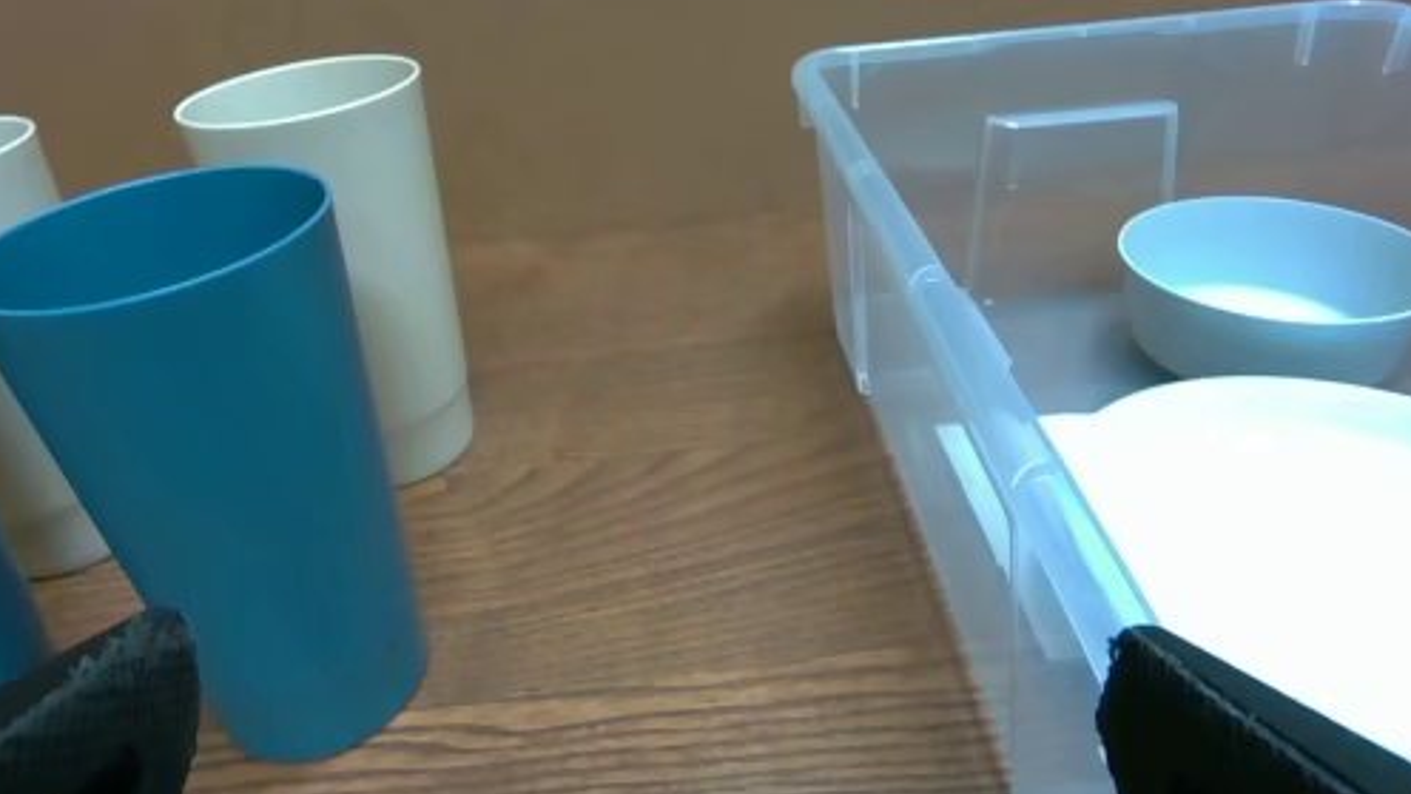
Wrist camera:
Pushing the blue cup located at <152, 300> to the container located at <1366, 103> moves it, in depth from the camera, farther
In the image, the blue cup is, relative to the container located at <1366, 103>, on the left.
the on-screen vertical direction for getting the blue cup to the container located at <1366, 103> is up
